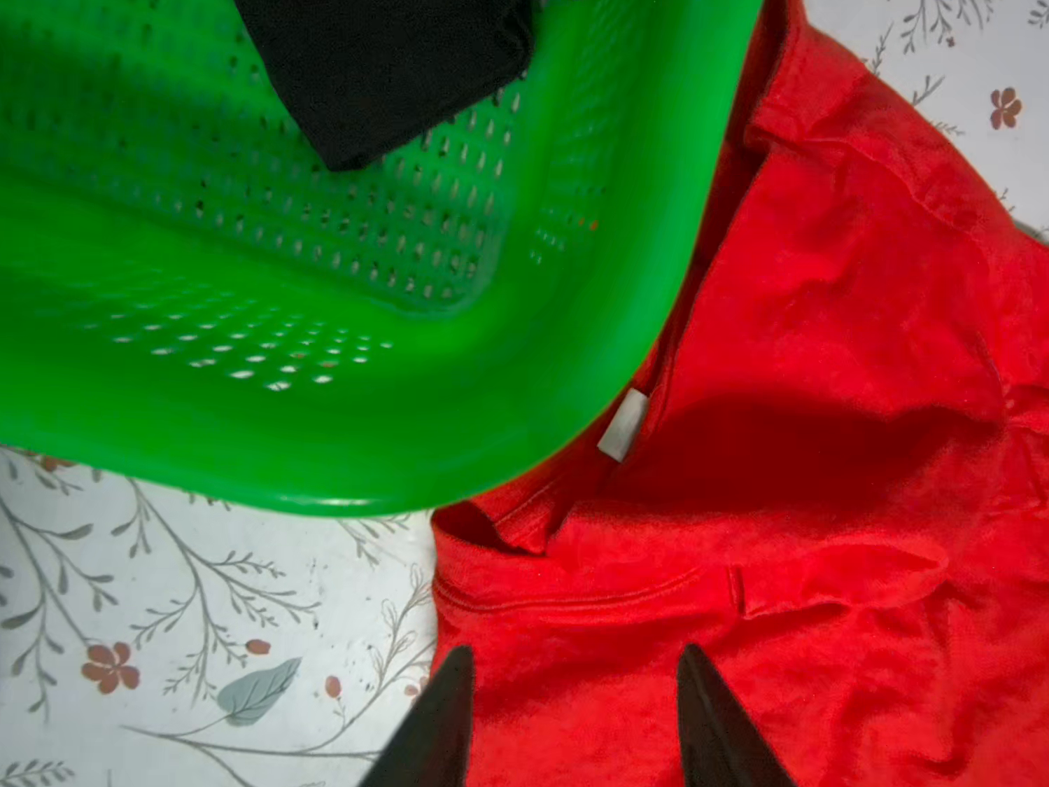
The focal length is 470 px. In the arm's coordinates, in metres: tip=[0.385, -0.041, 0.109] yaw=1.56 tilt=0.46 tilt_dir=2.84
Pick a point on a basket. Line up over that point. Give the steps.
Basket: at (201, 315)
Spot straight below the gripper: (536, 545)
Error right in the picture: about -0.087 m
Error up in the picture: about 0.072 m
Picture right, in the arm's axes = (cos(yaw), sin(yaw)) = (cos(1.56), sin(1.56)) = (0.011, 1.000)
Picture up, in the arm's axes = (-sin(yaw), cos(yaw)) = (-1.000, 0.011)
Move = error right * picture right + error up * picture up = -0.087 * (0.011, 1.000) + 0.072 * (-1.000, 0.011) = (-0.073, -0.086) m
Target = tip + move = (0.385, -0.041) + (-0.073, -0.086) = (0.312, -0.127) m
Length of the move = sqrt((-0.073)^2 + (-0.086)^2) = 0.113 m
Lined up before moving (within 0.02 m)? 0.113 >= 0.02, so no
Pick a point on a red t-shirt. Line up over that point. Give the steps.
Red t-shirt: at (919, 499)
Spot straight below the gripper: (536, 545)
Error right in the picture: about 0.140 m
Error up in the picture: about 0.017 m
Picture right, in the arm's axes = (cos(yaw), sin(yaw)) = (cos(1.56), sin(1.56)) = (0.011, 1.000)
Picture up, in the arm's axes = (-sin(yaw), cos(yaw)) = (-1.000, 0.011)
Move = error right * picture right + error up * picture up = 0.140 * (0.011, 1.000) + 0.017 * (-1.000, 0.011) = (-0.015, 0.140) m
Target = tip + move = (0.385, -0.041) + (-0.015, 0.140) = (0.370, 0.099) m
Length of the move = sqrt((-0.015)^2 + 0.140^2) = 0.141 m
Lined up before moving (within 0.02 m)? 0.141 >= 0.02, so no
